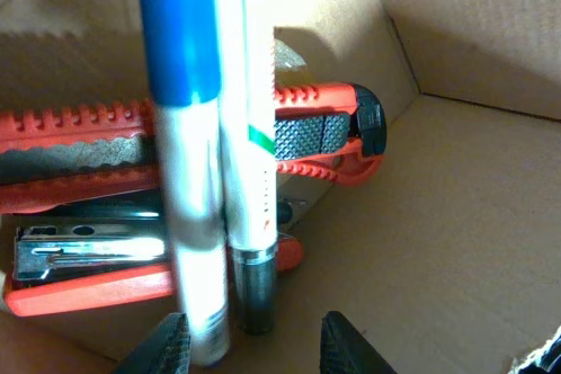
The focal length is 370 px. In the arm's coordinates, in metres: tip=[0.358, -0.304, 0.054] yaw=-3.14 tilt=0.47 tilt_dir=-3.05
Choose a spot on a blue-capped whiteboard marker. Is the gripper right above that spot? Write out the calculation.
Blue-capped whiteboard marker: pixel (177, 20)
Spot straight below the gripper: (213, 285)
Gap right in the picture ≈ -0.009 m
Gap up in the picture ≈ 0.074 m
Picture right, in the arm's axes = (cos(yaw), sin(yaw)) = (cos(-3.14), sin(-3.14)) = (-1.000, -0.002)
Picture up, in the arm's axes = (-sin(yaw), cos(yaw)) = (0.002, -1.000)
Move = gap right * picture right + gap up * picture up = -0.009 * (-1.000, -0.002) + 0.074 * (0.002, -1.000) = (0.009, -0.074) m
Target = tip + move = (0.358, -0.304) + (0.009, -0.074) = (0.367, -0.378) m
Distance to move = sqrt(0.009^2 + (-0.074)^2) = 0.075 m
Lined up (within 0.02 m)? 0.075 >= 0.02, so no
